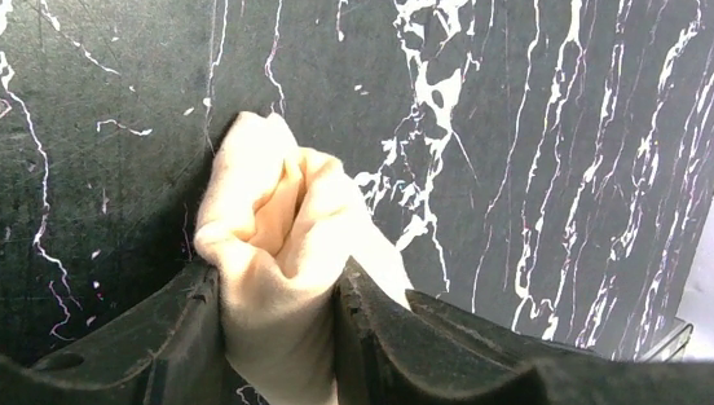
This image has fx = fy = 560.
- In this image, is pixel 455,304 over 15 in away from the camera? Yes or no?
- no
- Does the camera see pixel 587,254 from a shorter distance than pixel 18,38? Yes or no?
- no
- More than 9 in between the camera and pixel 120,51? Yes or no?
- no
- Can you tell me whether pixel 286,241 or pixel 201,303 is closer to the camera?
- pixel 201,303
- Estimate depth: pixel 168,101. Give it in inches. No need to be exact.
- 5 in
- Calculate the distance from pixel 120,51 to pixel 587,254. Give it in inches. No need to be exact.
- 13 in
